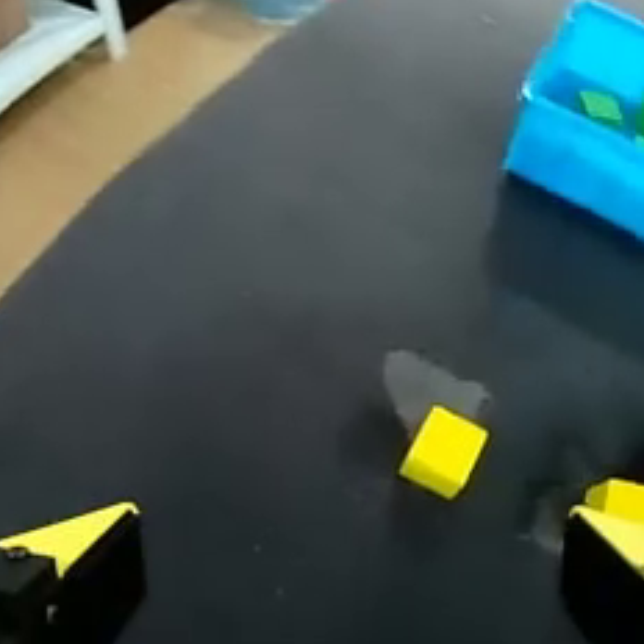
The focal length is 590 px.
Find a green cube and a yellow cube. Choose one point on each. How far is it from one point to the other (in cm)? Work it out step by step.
Green cube: pixel (598, 104), depth: about 39.0 cm
Yellow cube: pixel (445, 451), depth: about 26.5 cm
Difference across the image: about 25.8 cm
Depth difference = 39.0 - 26.5 = 12.5 cm
Straight-line distance = sqrt(difference across the image^2 + depth difference^2) = sqrt(25.8^2 + 12.5^2) = 28.7 cm
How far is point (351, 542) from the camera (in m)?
0.27
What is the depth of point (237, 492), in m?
0.28
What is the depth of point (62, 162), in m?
1.29
